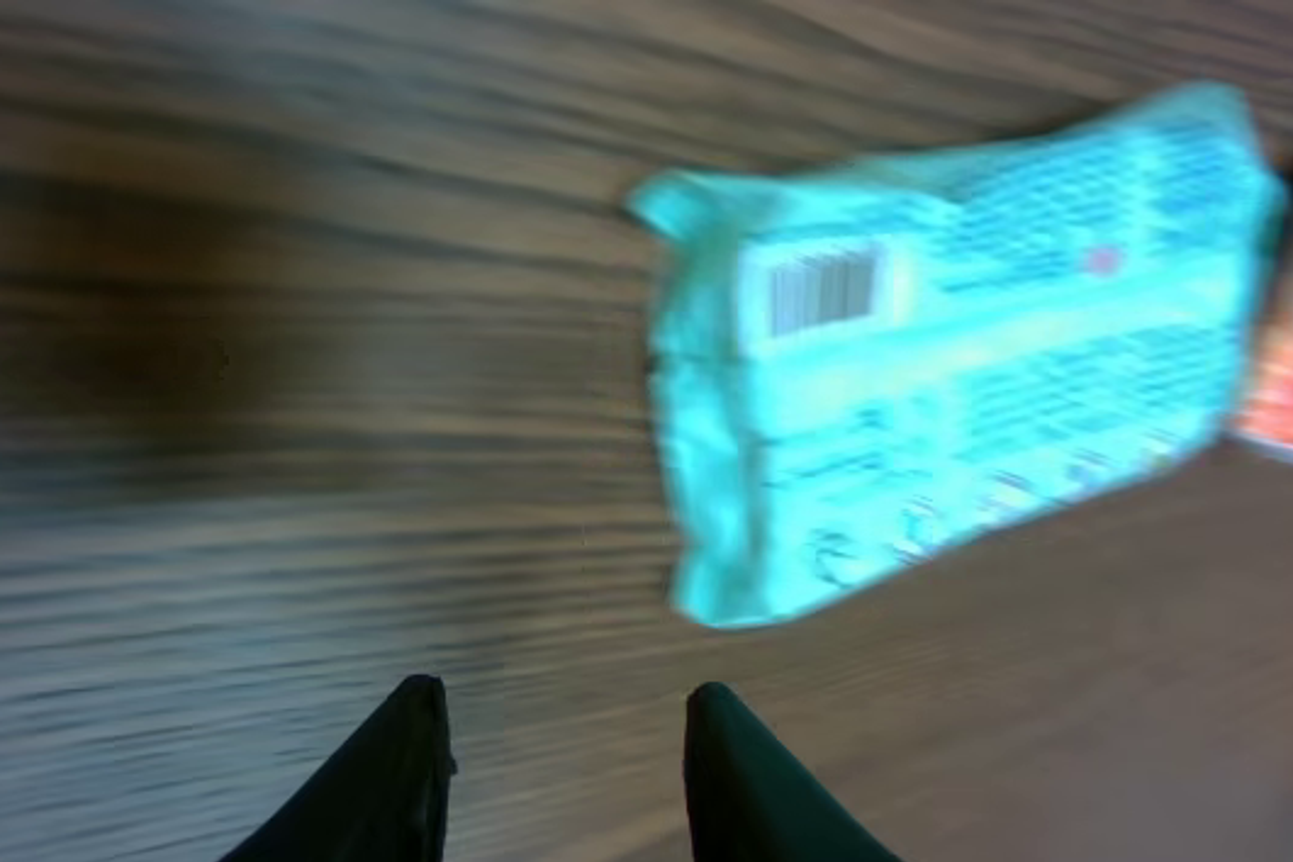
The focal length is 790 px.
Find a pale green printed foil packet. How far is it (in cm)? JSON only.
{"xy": [953, 317], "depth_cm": 13.5}
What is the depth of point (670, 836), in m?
0.178
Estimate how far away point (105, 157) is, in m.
0.095
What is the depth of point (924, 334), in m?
0.134
